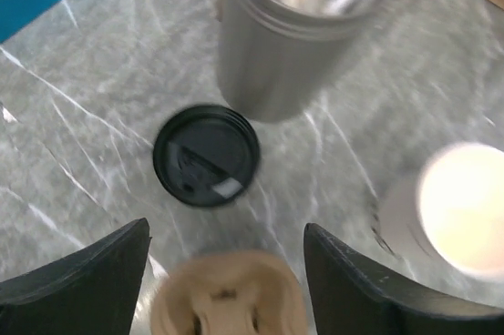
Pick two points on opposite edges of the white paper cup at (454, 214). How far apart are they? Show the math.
Real span ≈ 8.0 cm
Edge pixels: (454, 145), (454, 267)
Span in the image = 267 − 145 = 122 px
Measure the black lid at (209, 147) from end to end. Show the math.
Real span ≈ 9.3 cm
Edge pixels: (182, 202), (229, 109)
Span in the image = √((229 − 182)² + (202 − 109)²) = 104 px
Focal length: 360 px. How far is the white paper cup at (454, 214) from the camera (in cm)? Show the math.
Depth = focal length × real span ÷ span in the image = 360 × 8.0 ÷ 122 = 23.6 cm
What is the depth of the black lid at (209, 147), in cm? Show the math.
Depth = focal length × real span ÷ span in the image = 360 × 9.3 ÷ 104 = 32.2 cm
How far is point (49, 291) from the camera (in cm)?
7.6
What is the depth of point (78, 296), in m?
0.086
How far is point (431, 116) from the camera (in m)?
0.365
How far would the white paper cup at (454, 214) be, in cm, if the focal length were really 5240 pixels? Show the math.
Depth = focal length × real span ÷ span in the image = 5240 × 8.0 ÷ 122 = 343.6 cm
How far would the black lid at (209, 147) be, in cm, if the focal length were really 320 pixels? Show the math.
Depth = focal length × real span ÷ span in the image = 320 × 9.3 ÷ 104 = 28.6 cm
